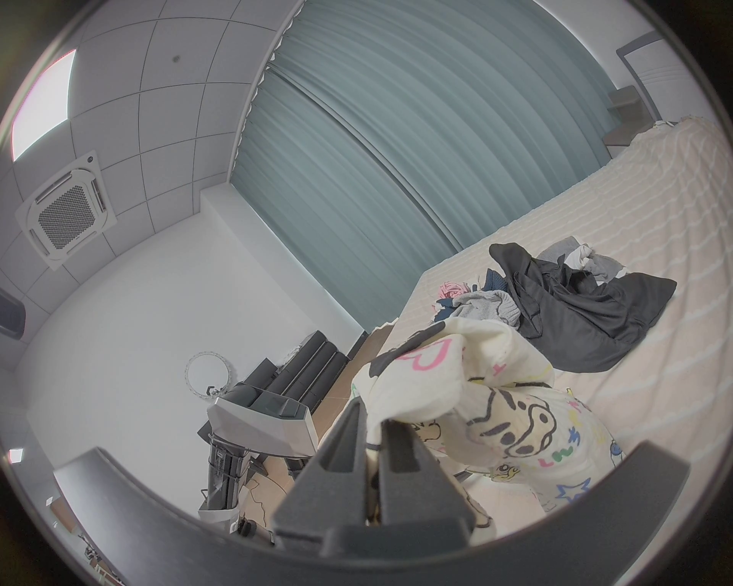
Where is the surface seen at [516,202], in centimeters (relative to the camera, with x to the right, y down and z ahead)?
(101.1, -61.0, 105.4)

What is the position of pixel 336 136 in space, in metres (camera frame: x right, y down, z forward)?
(-0.239, -1.272, 1.339)

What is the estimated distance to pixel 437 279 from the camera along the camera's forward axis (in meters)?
1.173

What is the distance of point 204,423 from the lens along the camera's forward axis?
1.421m

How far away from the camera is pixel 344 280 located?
226.7cm

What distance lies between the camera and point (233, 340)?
6.401 ft

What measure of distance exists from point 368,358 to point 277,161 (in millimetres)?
2307

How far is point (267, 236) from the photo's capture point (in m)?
2.292

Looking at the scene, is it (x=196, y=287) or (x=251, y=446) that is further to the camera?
(x=196, y=287)

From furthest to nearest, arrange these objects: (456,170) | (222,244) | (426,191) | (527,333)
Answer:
(222,244)
(426,191)
(456,170)
(527,333)

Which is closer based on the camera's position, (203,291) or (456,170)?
(456,170)

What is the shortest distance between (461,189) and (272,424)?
5.052ft

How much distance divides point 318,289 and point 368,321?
2.460 feet

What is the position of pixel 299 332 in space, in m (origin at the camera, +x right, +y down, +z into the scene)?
(-0.849, 0.501, 2.417)

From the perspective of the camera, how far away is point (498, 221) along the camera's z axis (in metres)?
1.191

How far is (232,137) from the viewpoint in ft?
5.399

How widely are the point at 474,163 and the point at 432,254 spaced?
774 mm

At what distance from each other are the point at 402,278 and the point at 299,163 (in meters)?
1.508

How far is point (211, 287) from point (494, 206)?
9.612ft

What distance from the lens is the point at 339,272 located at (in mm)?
2233

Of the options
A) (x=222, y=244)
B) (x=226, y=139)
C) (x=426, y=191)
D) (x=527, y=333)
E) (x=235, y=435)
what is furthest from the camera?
(x=222, y=244)

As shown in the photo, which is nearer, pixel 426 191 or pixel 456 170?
pixel 456 170

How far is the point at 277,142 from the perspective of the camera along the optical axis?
1.578m
